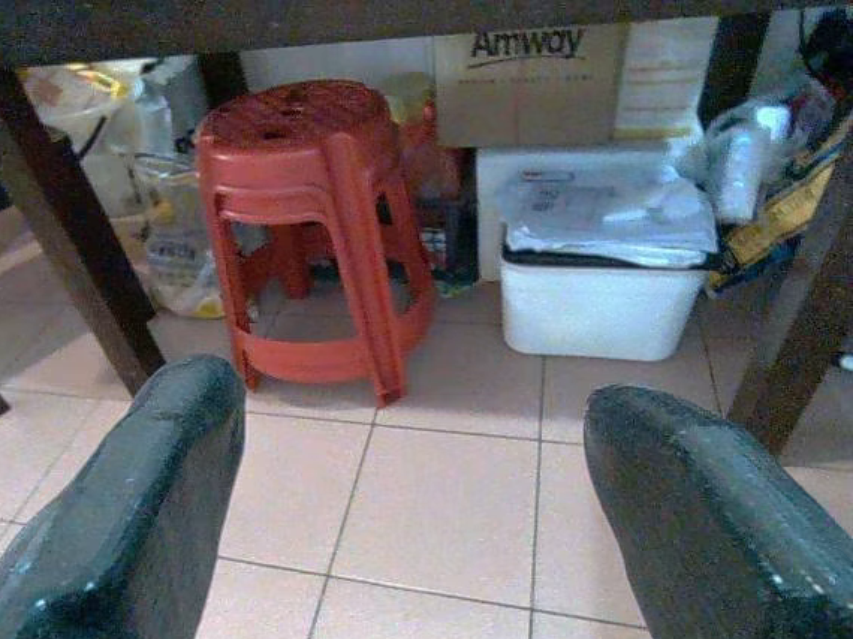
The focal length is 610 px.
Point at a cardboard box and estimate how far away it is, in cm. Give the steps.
Pixel: (539, 86)
Edges: (437, 89), (616, 83)
Span in the image = √((616 - 437)² + (89 - 83)²) = 179 px
True span ≈ 29.5 cm
Depth = focal length × true span / span in the image = 610 × 29.5 / 179 = 100.5 cm
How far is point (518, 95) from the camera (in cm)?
102.4
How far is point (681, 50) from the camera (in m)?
0.957
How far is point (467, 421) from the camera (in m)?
1.019
